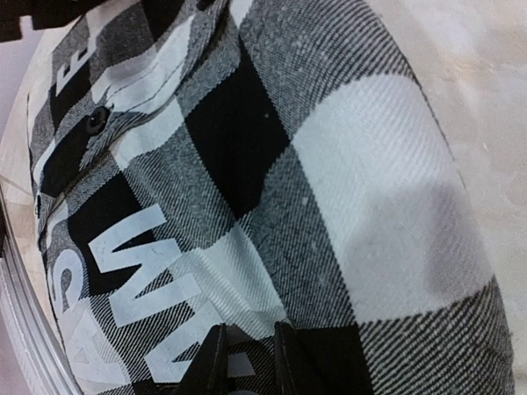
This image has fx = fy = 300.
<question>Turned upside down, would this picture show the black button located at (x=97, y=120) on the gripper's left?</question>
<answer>No.</answer>
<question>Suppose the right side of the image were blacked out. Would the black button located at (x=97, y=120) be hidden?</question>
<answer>No.</answer>
